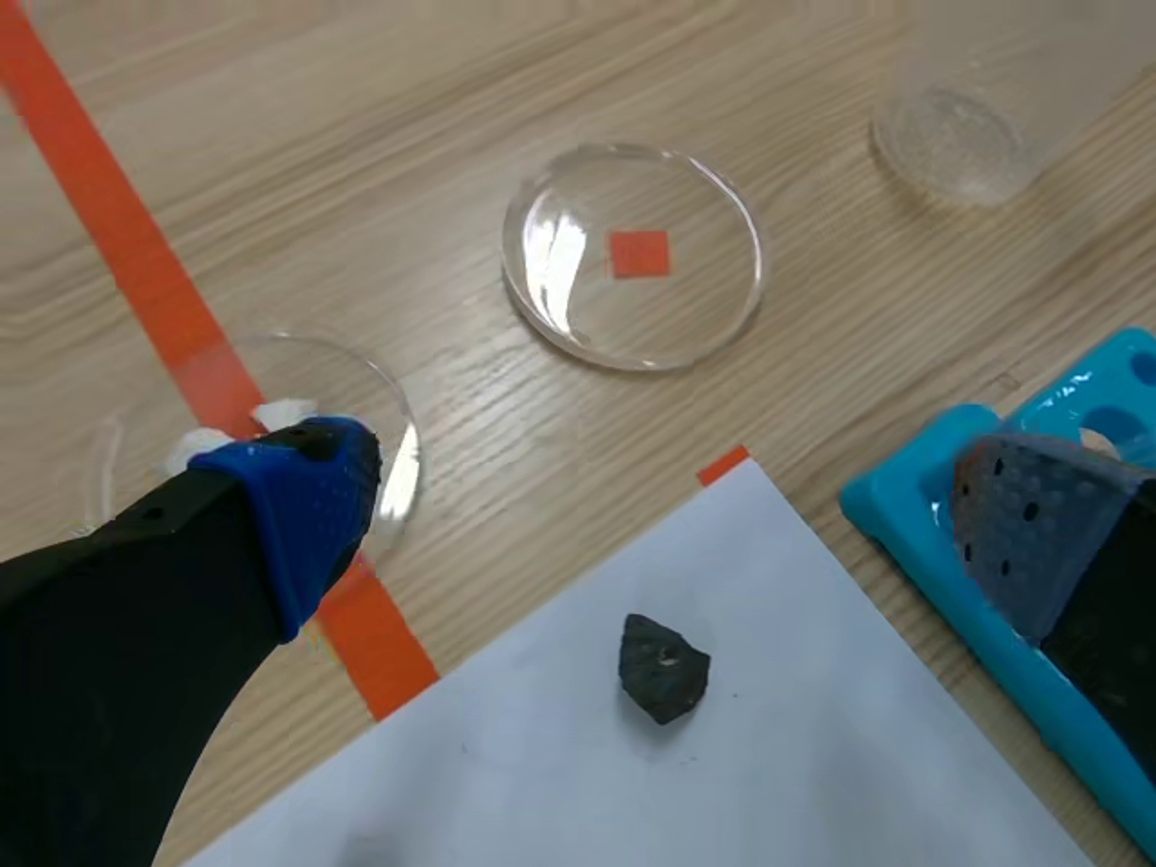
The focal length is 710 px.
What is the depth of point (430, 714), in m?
0.190
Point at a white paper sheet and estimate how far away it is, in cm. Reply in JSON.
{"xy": [723, 757], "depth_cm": 19.2}
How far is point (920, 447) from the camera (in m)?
0.217
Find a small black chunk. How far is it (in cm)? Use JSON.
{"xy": [661, 665], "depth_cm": 18.3}
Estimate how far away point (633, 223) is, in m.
0.255
